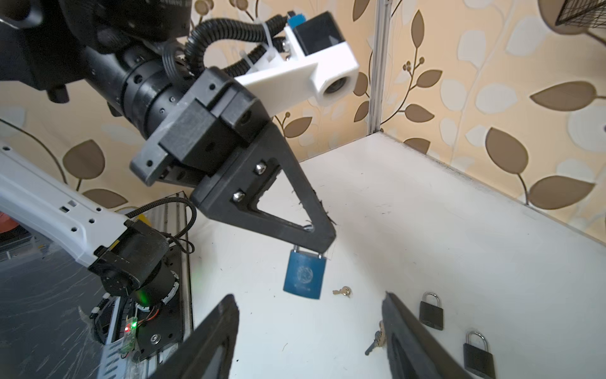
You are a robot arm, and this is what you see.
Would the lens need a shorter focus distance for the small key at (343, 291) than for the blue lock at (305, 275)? no
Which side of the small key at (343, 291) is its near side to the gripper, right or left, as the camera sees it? left
